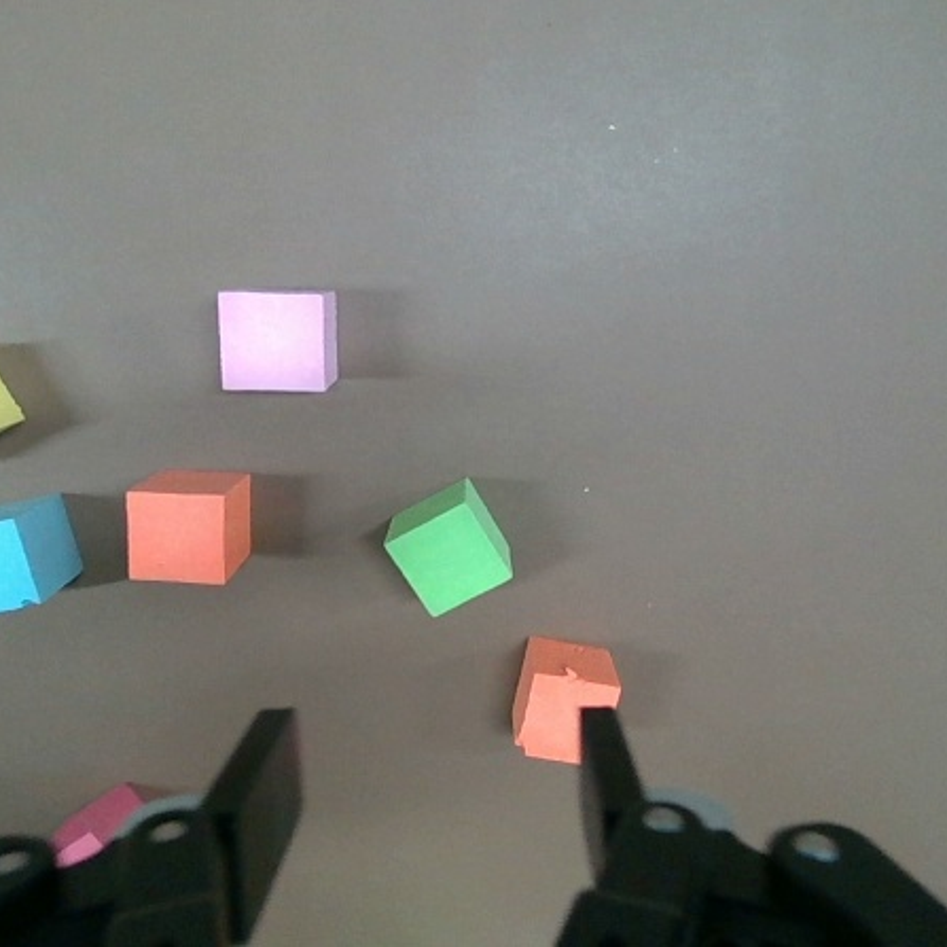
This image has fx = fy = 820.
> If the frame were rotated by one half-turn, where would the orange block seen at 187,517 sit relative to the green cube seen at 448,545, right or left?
right
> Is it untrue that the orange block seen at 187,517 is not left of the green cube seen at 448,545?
yes
